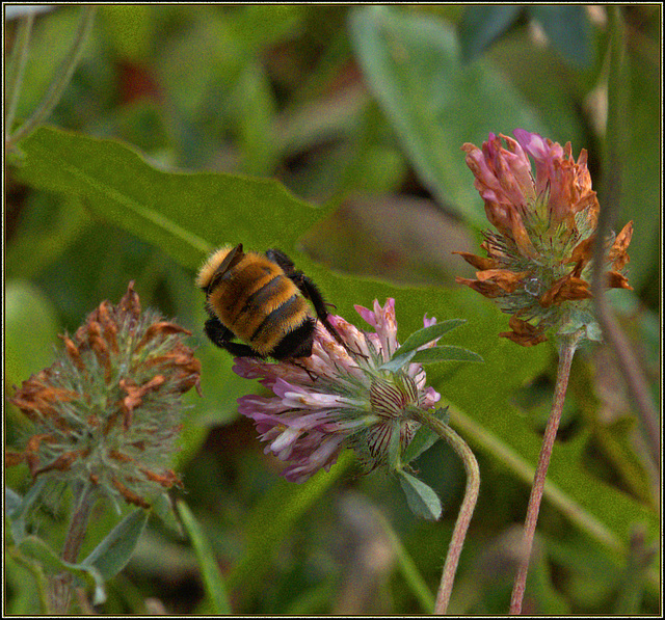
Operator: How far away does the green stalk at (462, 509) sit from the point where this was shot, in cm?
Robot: Measured from the camera, the green stalk at (462, 509) is 12.6 cm away.
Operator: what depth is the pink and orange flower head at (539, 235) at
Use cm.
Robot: The scene depth at the pink and orange flower head at (539, 235) is 13.9 cm.
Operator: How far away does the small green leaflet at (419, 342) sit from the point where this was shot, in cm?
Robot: In camera coordinates, the small green leaflet at (419, 342) has a depth of 13.3 cm.
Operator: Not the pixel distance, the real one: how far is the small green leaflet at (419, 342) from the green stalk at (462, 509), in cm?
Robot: In the real scene, the small green leaflet at (419, 342) and the green stalk at (462, 509) are separated by 1.9 cm, point to point.
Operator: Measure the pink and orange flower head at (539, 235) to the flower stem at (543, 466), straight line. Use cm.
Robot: Straight-line distance, the pink and orange flower head at (539, 235) to the flower stem at (543, 466): 2.7 cm.
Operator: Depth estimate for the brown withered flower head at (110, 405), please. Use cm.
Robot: The camera sees the brown withered flower head at (110, 405) at a depth of 14.1 cm.
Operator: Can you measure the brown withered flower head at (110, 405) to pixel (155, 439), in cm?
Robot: The Euclidean distance from the brown withered flower head at (110, 405) to pixel (155, 439) measures 0.7 cm.
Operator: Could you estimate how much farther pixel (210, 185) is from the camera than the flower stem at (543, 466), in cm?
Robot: The additional distance from the camera to pixel (210, 185), beyond the flower stem at (543, 466), is 6.6 cm.
